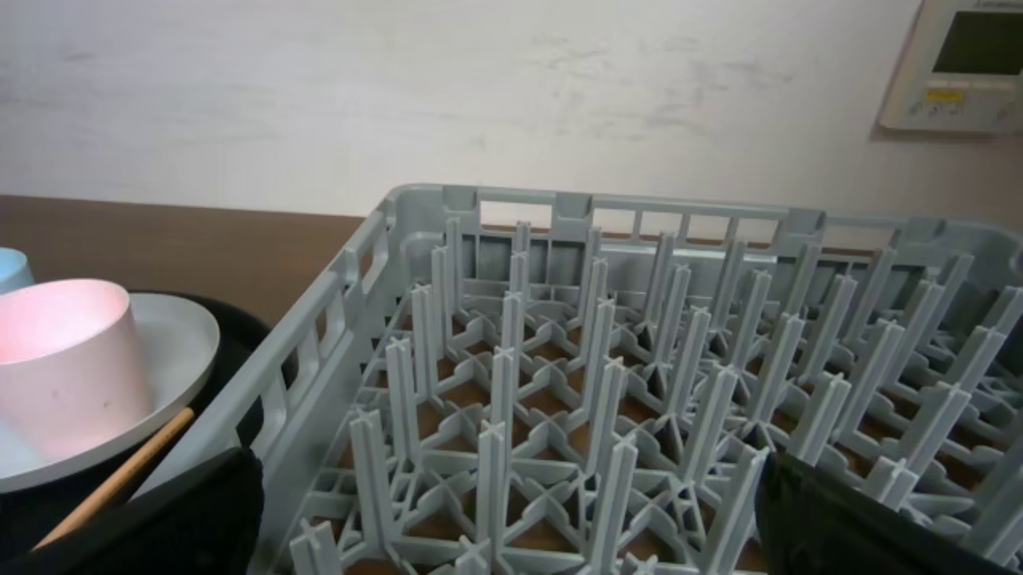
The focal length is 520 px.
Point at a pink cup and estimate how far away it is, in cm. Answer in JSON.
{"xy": [75, 398], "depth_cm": 27.6}
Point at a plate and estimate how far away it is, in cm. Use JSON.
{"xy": [179, 333], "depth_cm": 39.4}
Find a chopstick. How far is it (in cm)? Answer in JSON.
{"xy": [119, 479], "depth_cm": 27.5}
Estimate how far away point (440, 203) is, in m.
0.443
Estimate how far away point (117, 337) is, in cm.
28.0
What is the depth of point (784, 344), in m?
0.323
